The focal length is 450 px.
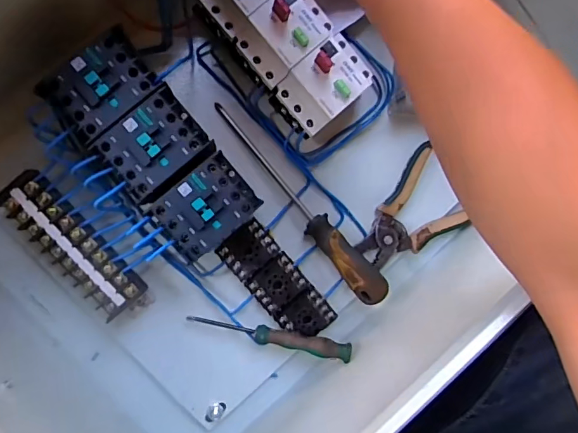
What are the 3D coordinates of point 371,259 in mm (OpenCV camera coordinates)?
(86, 45, 472)

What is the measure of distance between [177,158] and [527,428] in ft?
1.10

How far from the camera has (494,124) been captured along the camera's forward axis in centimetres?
22.9

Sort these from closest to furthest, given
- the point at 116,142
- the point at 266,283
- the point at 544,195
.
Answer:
the point at 544,195 → the point at 116,142 → the point at 266,283

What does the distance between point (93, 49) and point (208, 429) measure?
36.9 cm

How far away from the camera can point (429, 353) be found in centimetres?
43.7

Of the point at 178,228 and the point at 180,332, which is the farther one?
the point at 180,332

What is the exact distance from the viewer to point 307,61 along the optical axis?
15.23 inches

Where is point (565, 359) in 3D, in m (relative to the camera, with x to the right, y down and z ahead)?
(0.150, 0.078, 0.245)

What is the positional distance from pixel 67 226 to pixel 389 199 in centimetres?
30.8

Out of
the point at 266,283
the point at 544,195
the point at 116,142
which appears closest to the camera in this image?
the point at 544,195

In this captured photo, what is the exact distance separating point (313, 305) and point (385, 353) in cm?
8.8

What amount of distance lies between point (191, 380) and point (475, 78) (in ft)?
1.26

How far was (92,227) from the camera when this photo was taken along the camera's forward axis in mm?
419

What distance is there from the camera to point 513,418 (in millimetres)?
344

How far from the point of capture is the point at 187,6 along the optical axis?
41.6cm

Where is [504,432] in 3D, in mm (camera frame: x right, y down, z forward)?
(169, 169, 355)

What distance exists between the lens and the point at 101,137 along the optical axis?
345 millimetres

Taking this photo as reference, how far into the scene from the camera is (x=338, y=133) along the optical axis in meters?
0.47

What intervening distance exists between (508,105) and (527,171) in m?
0.04

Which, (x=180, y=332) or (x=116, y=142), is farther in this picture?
(x=180, y=332)

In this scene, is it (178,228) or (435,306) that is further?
(435,306)

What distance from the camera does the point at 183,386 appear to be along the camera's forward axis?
458 millimetres
